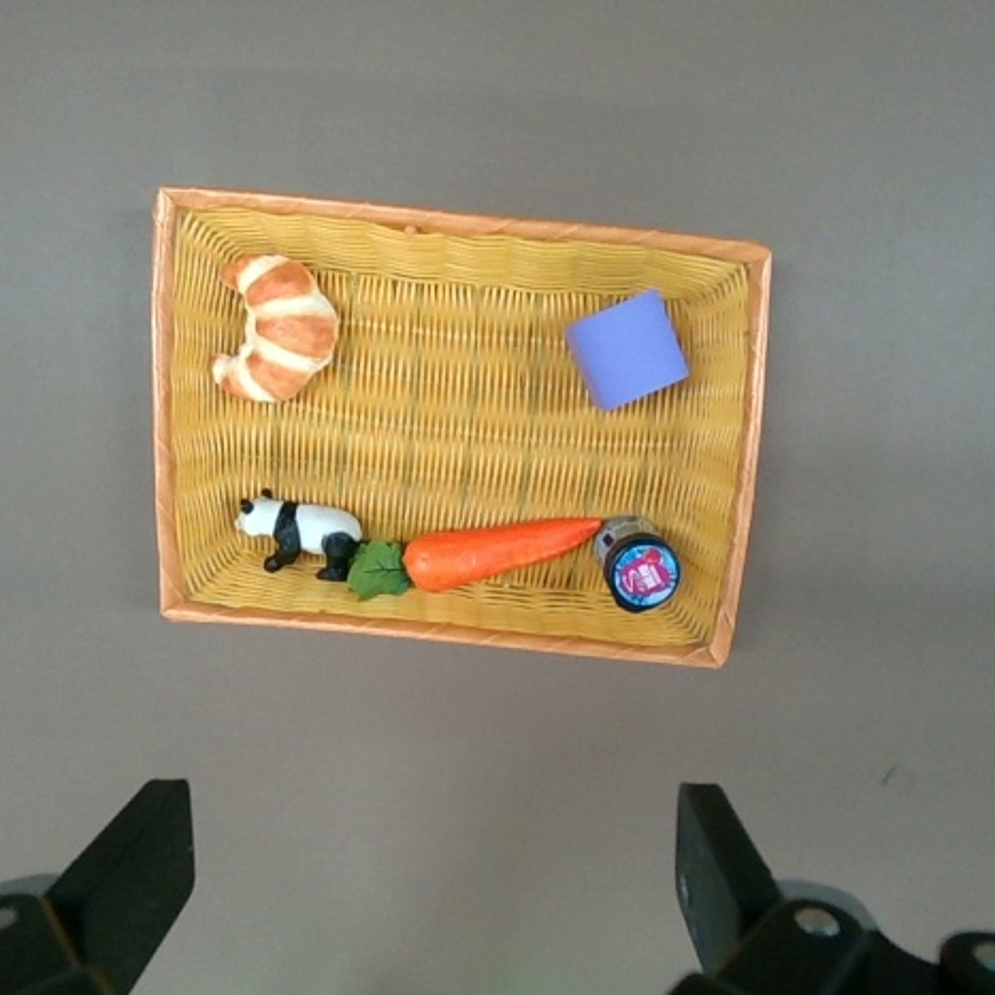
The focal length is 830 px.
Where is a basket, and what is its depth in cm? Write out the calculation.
Position in the image: (448, 416)
Opposite edges: (155, 401), (756, 453)
Size in the image = √((756 - 155)² + (453 - 401)²) = 603 px
True size ≈ 39.8 cm
Distance = focal length × true size / size in the image = 830 × 39.8 / 603 = 54.8 cm
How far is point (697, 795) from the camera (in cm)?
14.2
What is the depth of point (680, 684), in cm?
64.4
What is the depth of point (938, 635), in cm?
63.7
